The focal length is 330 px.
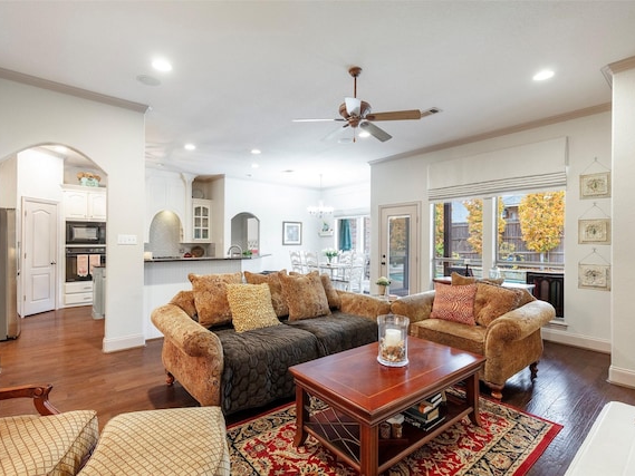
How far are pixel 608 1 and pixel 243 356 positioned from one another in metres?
3.43

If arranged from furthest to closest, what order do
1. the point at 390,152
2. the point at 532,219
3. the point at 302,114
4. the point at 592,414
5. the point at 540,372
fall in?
the point at 390,152, the point at 532,219, the point at 302,114, the point at 540,372, the point at 592,414

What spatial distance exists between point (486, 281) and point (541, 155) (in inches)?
78.8

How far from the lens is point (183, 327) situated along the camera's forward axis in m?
2.31

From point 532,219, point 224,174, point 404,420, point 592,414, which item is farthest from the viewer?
point 224,174

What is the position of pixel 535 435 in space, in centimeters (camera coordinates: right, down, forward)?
(142, 129, 219)

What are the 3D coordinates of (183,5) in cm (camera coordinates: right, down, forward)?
(-91, -158, 219)

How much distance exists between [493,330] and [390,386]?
1.36 metres

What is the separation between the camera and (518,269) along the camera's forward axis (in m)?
4.92

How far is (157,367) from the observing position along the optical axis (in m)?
3.21

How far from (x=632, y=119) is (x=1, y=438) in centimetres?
482

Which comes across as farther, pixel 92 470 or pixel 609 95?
pixel 609 95

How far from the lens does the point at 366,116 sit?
2882 mm

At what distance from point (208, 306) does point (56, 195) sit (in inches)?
197

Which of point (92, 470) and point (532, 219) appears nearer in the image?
point (92, 470)

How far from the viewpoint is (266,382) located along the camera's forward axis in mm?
2400

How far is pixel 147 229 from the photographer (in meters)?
7.10

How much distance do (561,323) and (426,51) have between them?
3733 millimetres

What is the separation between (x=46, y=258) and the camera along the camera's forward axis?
5622mm

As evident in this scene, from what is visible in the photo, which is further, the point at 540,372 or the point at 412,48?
the point at 540,372

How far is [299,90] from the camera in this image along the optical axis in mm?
3445

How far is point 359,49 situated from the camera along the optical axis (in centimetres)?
271

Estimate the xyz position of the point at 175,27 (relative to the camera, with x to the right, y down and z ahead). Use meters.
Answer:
(-1.06, -1.57, 2.41)
